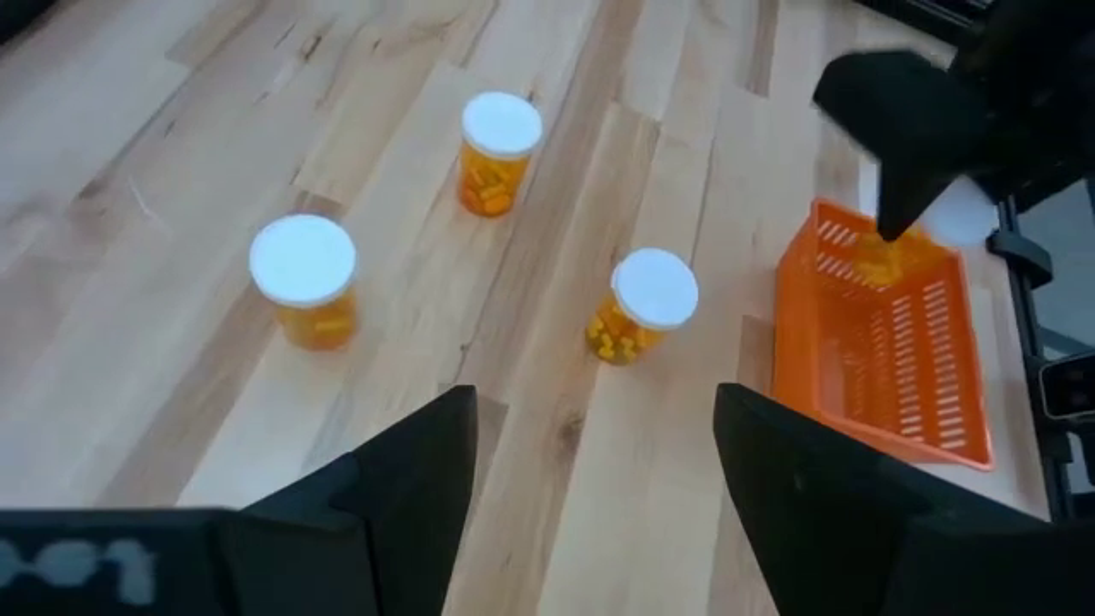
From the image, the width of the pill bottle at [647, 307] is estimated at 1.5 inches.
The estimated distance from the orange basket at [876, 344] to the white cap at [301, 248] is 14.8 inches.
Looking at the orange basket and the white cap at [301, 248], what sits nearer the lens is the white cap.
